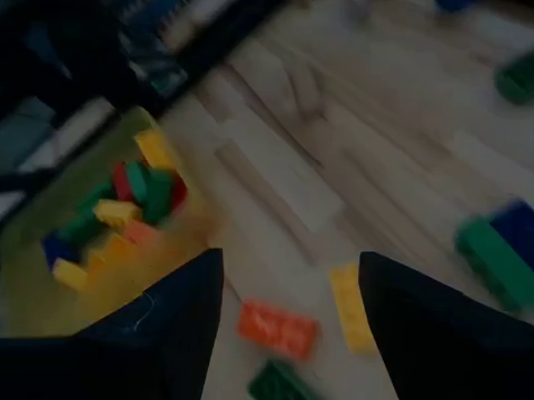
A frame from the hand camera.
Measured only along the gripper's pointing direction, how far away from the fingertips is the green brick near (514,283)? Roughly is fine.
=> 4 inches
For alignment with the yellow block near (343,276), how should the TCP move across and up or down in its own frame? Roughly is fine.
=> 2 inches to the right / 4 inches down
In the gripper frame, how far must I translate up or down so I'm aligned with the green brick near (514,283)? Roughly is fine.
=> 3 inches down
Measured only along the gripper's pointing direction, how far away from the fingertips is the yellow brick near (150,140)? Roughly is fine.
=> 13 inches
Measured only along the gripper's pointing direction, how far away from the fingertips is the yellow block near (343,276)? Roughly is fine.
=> 6 inches
